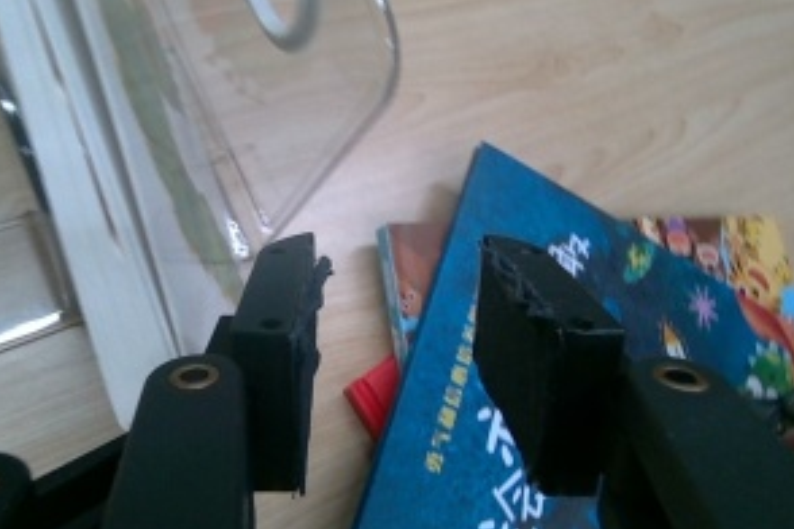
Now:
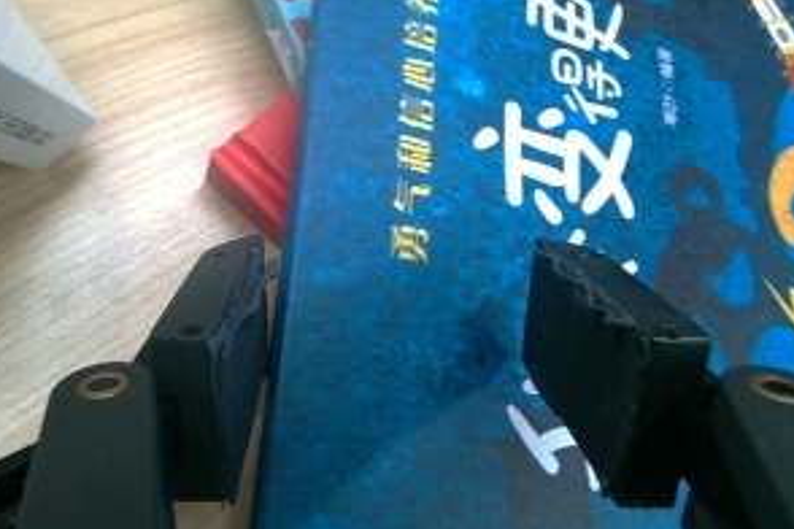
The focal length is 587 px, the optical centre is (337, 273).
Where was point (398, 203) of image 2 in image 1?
[433, 442]
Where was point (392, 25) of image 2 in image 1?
[452, 348]
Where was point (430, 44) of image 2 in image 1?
[468, 360]
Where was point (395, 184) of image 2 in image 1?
[434, 432]
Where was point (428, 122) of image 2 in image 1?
[457, 402]
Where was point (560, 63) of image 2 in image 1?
hidden
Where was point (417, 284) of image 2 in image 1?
[432, 484]
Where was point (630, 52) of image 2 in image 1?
hidden
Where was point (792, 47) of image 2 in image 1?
hidden
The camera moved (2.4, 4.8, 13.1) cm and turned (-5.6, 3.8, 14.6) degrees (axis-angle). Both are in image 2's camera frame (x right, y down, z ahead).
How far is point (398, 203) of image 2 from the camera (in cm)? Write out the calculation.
In image 1: (433, 442)
Lens distortion: small
Without the rotation = (433, 442) rotated by (5.6, -3.8, -14.6) degrees = (423, 357)
Parallax in y = 357 - 203 = 154 px
Pixels from centre = 357 - 273 = 84 px
Depth = (focal length * move down - pixels from centre * move ahead) / parallax = (587 * 4.8 - 84 * 13.1) / 154 = (2817.6 - 1100.4) / 154 = 1717.2 / 154 = 11.2 cm
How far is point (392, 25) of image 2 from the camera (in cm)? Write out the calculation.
In image 1: (452, 348)
Lens distortion: small
Without the rotation = (452, 348) rotated by (5.6, -3.8, -14.6) degrees = (420, 264)
Parallax in y = 264 - 25 = 239 px
Pixels from centre = 264 - 273 = -9 px
Depth = (focal length * move down - pixels from centre * move ahead) / parallax = (587 * 4.8 - (-9) * 13.1) / 239 = (2817.6 - (-117.9)) / 239 = 2935.5 / 239 = 12.3 cm
